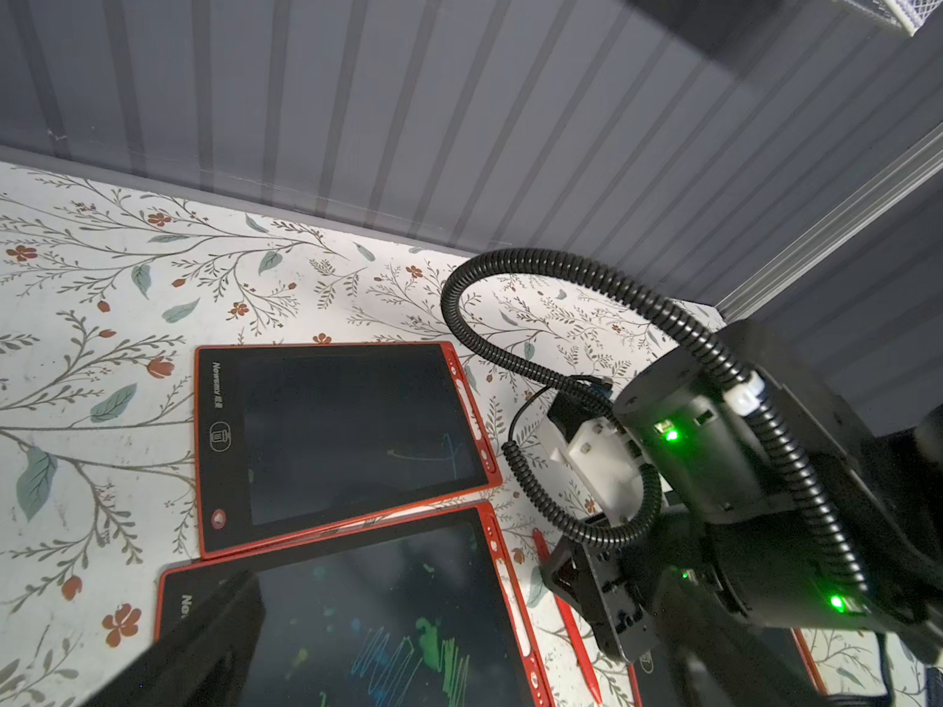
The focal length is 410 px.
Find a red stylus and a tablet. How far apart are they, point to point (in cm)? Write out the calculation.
Red stylus: pixel (538, 537), depth ≈ 33.6 cm
Tablet: pixel (342, 434), depth ≈ 31.2 cm
Gap in the image plane ≈ 17.7 cm
Depth gap = 33.6 − 31.2 = 2.4 cm
Straight-line distance = √(gap in the image plane² + depth gap²) = √(17.7² + 2.4²) = 17.9 cm
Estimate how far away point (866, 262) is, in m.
0.625
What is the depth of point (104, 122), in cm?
35.7
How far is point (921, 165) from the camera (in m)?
0.567
